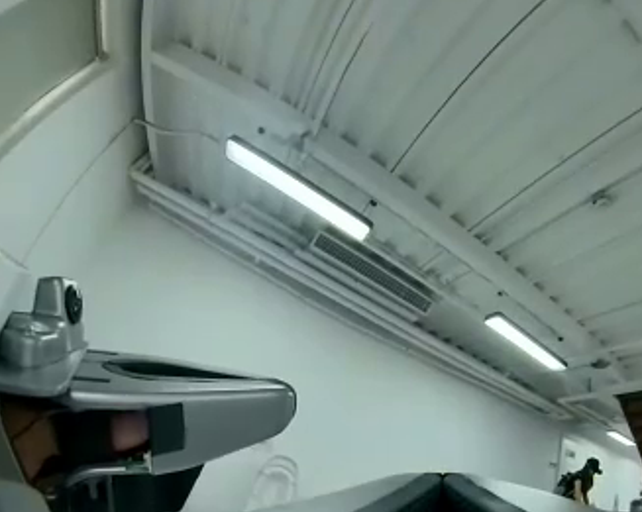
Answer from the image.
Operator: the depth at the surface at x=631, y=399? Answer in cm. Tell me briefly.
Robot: Measured from the camera, the surface at x=631, y=399 is 204.3 cm away.
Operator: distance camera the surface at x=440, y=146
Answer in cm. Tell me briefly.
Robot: The distance from the camera to the surface at x=440, y=146 is 175.1 cm.
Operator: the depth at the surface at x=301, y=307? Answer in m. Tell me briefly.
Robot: The distance from the camera to the surface at x=301, y=307 is 3.311 m.
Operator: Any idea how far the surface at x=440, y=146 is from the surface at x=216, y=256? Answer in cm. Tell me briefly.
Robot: The distance separating the surface at x=440, y=146 and the surface at x=216, y=256 is roughly 250.7 cm.
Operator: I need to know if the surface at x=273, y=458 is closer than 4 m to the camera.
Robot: Yep
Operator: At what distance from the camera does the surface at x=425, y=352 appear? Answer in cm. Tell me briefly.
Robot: The surface at x=425, y=352 lies at roughly 321.9 cm from the camera.
